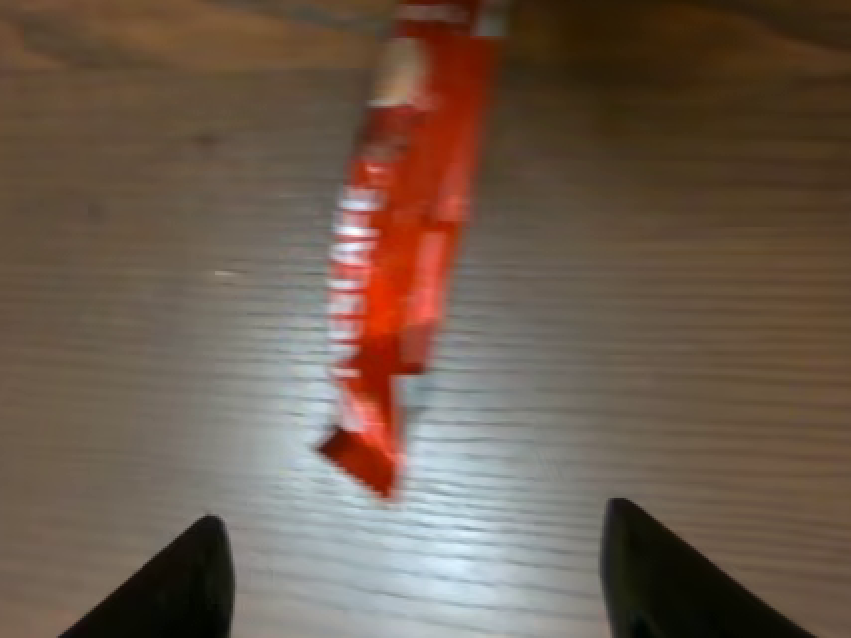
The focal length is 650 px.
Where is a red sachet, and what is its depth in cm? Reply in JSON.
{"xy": [409, 188], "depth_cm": 15.3}
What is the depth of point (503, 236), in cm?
16.4
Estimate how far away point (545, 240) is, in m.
0.164
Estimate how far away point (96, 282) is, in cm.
18.1
